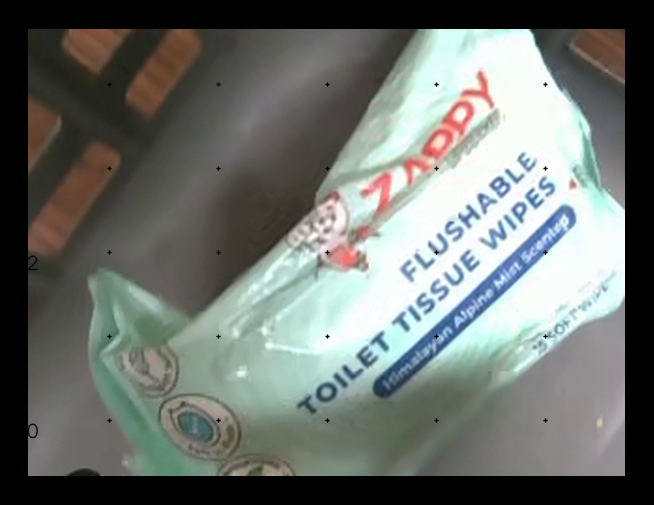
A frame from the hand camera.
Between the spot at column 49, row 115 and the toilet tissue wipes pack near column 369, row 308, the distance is 0.068 metres.
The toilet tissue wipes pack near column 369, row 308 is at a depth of 0.105 metres.
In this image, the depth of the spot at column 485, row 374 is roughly 0.111 metres.
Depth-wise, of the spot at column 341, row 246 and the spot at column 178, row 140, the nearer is the spot at column 341, row 246.
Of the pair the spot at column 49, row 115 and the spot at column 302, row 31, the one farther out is the spot at column 302, row 31.
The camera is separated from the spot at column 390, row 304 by 0.105 metres.
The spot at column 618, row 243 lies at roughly 0.117 metres from the camera.
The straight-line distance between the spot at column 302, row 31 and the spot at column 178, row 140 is 0.039 metres.
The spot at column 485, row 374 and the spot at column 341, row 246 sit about 0.037 metres from each other.
